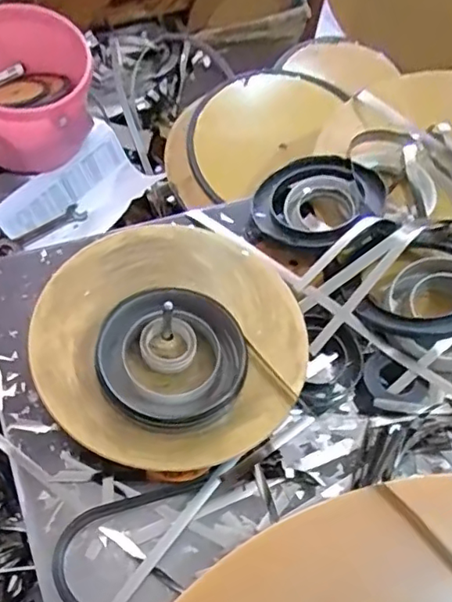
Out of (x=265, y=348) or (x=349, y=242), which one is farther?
(x=349, y=242)

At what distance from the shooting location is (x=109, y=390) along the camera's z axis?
0.55 metres

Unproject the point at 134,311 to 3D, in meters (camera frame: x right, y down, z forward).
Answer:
(-0.097, 0.016, 0.587)

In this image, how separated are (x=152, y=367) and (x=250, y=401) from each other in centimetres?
10.6

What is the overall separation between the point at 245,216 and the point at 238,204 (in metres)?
0.02

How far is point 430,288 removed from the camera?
28.72 inches

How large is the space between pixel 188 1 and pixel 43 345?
90.5 centimetres

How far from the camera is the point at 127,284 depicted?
62.7cm

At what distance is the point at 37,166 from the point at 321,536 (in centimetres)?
78.0

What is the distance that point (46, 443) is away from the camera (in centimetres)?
56.6

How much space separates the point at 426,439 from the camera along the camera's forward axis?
61.5 centimetres

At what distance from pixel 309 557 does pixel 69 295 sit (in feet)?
1.21

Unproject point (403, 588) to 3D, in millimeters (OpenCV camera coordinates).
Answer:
(161, 257, 471)

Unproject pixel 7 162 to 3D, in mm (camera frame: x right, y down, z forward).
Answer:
(-369, -217, 986)

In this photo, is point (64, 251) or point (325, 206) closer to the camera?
point (64, 251)

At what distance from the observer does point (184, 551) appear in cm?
51.8

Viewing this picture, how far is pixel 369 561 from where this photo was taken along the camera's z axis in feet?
1.58

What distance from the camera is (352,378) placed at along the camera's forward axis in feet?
2.14

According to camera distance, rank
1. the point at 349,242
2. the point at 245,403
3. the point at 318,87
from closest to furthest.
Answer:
the point at 245,403 < the point at 349,242 < the point at 318,87

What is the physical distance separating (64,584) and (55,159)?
0.73 metres

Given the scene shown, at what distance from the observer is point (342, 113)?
0.95 meters

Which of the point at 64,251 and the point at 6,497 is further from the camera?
the point at 6,497

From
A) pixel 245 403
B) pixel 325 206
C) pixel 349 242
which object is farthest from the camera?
pixel 325 206
